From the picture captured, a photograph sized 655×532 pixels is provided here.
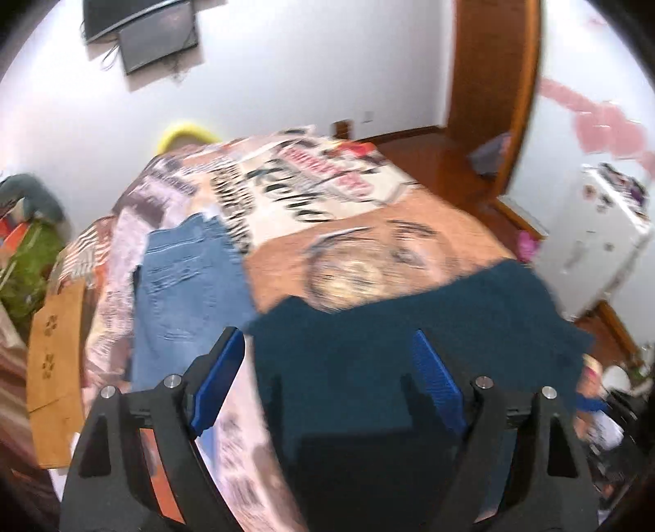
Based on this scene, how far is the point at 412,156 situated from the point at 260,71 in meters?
1.217

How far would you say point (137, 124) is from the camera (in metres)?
0.884

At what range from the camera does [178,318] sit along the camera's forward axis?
0.314 metres

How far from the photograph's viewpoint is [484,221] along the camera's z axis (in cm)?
121.0

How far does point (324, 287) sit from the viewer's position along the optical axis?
1.032 ft

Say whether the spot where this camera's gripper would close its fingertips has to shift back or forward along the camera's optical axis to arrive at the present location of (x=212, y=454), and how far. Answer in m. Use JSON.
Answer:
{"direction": "forward", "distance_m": 0.051}

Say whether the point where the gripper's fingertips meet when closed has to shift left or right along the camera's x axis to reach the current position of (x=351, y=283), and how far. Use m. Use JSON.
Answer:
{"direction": "right", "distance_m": 0.030}

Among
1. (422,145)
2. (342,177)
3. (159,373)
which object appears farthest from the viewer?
(422,145)

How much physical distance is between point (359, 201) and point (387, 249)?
147 millimetres

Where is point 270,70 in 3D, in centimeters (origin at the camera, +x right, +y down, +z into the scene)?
(-32.7, -109.5, 108.5)

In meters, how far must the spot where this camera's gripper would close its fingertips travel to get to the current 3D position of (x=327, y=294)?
0.177

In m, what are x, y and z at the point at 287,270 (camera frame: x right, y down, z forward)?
(-0.054, 0.009, 0.335)

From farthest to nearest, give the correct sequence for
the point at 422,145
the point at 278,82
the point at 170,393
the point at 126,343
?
the point at 422,145, the point at 278,82, the point at 126,343, the point at 170,393

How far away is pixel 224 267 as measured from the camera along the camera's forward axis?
364mm

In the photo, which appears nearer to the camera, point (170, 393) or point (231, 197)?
point (170, 393)

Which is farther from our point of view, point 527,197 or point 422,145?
point 422,145

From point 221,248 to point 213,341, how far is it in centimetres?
16.7

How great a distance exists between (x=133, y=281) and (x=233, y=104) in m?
1.196

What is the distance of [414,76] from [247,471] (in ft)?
7.522

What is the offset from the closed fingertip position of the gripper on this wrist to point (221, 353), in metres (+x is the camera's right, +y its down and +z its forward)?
(-0.041, 0.000, -0.045)

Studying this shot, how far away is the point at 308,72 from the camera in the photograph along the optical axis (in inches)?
47.04

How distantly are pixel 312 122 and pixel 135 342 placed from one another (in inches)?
62.58

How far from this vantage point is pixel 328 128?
5.119ft

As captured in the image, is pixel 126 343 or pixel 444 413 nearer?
pixel 444 413

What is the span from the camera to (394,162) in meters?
1.628

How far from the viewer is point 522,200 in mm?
1067

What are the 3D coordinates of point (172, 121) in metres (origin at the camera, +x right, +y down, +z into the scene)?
(-0.842, -0.769, 0.998)
